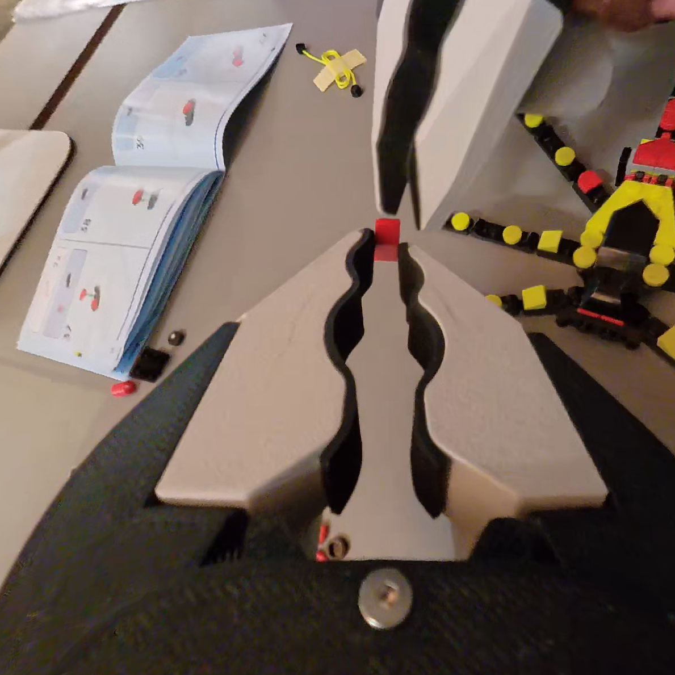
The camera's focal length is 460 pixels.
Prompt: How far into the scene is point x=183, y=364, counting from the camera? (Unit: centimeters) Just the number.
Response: 9.3

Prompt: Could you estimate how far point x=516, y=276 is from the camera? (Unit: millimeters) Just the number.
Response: 186

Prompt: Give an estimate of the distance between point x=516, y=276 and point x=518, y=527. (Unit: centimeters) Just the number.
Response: 14.6

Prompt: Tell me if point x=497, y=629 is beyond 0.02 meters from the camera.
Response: yes

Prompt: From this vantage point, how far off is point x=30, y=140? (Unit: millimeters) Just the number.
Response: 393

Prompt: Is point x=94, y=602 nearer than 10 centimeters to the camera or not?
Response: yes

